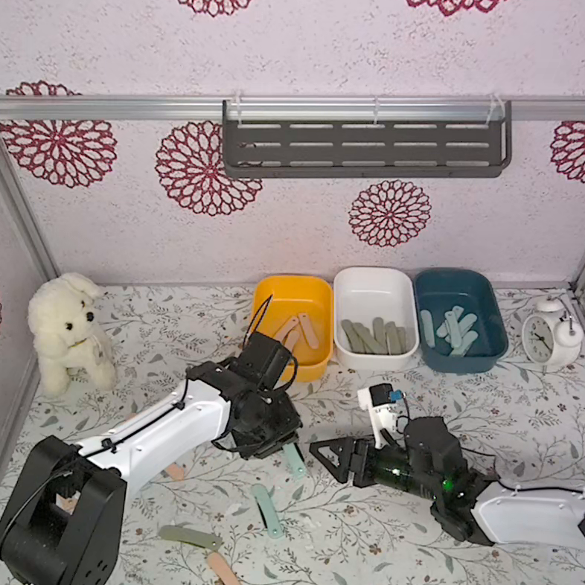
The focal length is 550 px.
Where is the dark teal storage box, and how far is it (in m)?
(438, 291), 1.190 m
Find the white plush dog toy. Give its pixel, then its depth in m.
(70, 345), 0.965 m
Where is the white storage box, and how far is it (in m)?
(371, 314), 1.171 m
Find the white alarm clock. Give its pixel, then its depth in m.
(551, 338), 1.017 m
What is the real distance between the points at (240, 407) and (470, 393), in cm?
57.4
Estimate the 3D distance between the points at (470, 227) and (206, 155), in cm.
56.4
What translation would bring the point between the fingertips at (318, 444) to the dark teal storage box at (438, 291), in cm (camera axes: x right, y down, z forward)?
27.2, -26.6, 33.4
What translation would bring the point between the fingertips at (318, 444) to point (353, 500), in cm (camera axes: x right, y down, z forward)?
6.0, 10.7, 7.1
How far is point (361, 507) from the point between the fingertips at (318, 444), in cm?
15.0
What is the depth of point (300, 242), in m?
1.201
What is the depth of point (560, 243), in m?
1.199
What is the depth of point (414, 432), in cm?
70.7
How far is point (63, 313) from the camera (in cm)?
93.3
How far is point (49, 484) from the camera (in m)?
0.506
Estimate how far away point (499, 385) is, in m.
1.076
